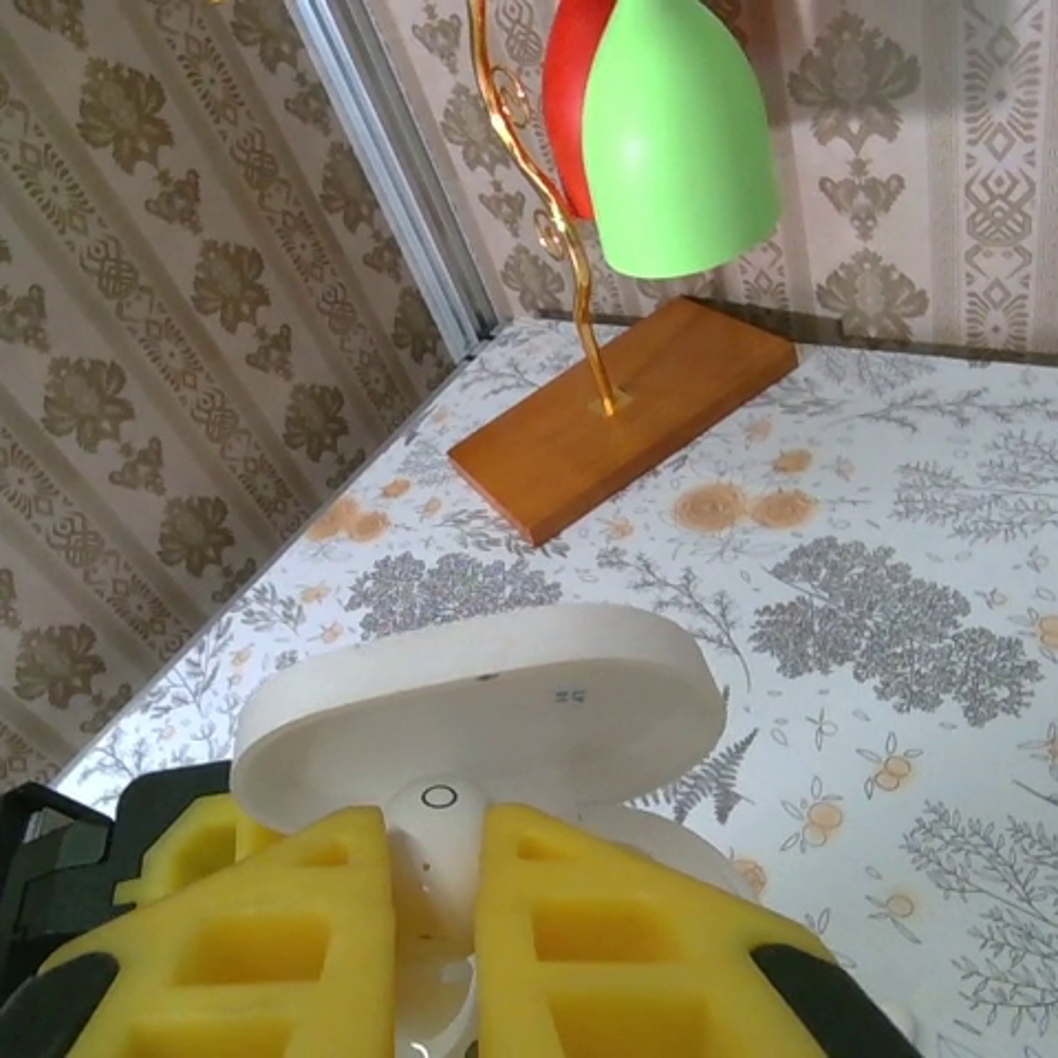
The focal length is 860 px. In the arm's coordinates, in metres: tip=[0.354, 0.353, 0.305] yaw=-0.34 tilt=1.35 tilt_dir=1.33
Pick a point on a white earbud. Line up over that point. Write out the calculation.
White earbud: at (437, 805)
Where the gripper would land: below the image
Offset right in the image ~ 0.002 m
Offset up in the image ~ 0.004 m
Image right, in the arm's axes = (cos(yaw), sin(yaw)) = (cos(-0.34), sin(-0.34)) = (0.943, -0.333)
Image up, in the arm's axes = (-sin(yaw), cos(yaw)) = (0.333, 0.943)
Move = offset right * image right + offset up * image up = 0.002 * (0.943, -0.333) + 0.004 * (0.333, 0.943) = (0.003, 0.003) m
New position = tip + move = (0.354, 0.353) + (0.003, 0.003) = (0.357, 0.356) m
Length of the move = sqrt(0.003**2 + 0.003**2) = 0.004 m
Lined up to begin with (within 0.02 m)? 0.004 < 0.02, so yes
